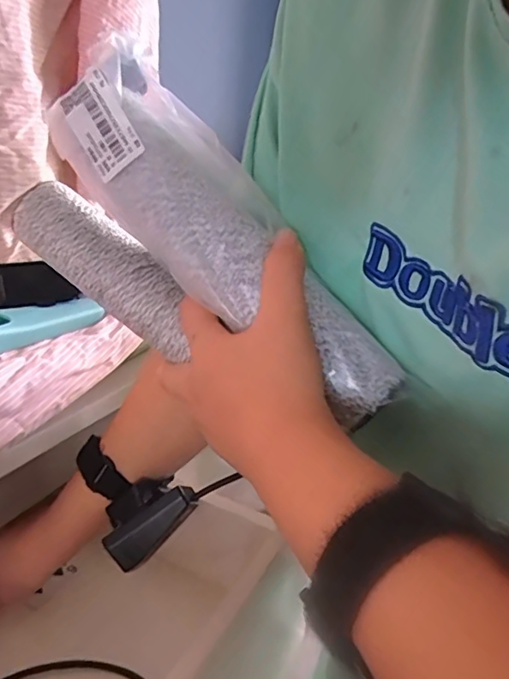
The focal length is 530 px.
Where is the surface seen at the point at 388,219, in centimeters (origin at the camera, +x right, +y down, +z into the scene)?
(6.4, -5.8, 25.6)

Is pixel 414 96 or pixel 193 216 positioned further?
pixel 193 216

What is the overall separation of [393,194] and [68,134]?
7.12 inches

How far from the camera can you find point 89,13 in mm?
479

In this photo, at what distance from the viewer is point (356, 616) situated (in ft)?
0.533

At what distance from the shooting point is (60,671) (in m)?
0.399

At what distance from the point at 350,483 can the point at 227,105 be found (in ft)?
4.316

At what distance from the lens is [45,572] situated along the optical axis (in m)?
0.419

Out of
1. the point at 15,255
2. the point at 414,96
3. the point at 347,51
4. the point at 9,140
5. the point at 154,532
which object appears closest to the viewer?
the point at 414,96

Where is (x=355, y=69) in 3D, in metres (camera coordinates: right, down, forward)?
(0.048, -0.128, 0.254)

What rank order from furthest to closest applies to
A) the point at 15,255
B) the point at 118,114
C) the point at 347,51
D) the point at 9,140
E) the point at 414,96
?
1. the point at 15,255
2. the point at 9,140
3. the point at 118,114
4. the point at 347,51
5. the point at 414,96

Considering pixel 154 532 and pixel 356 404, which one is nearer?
pixel 356 404

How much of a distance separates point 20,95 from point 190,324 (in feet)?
0.961

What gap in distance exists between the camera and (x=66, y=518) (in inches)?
16.42

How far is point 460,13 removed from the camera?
20.2 cm

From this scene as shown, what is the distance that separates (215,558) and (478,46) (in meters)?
0.497

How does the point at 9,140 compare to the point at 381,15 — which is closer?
the point at 381,15

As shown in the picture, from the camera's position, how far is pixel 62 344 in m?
0.422

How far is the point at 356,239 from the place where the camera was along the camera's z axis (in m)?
0.276

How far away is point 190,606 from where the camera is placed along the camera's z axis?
0.522 meters

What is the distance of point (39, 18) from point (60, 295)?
24.0 centimetres

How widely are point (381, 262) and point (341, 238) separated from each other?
28 millimetres

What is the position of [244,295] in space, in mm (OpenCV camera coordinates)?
(-5, -23, 272)
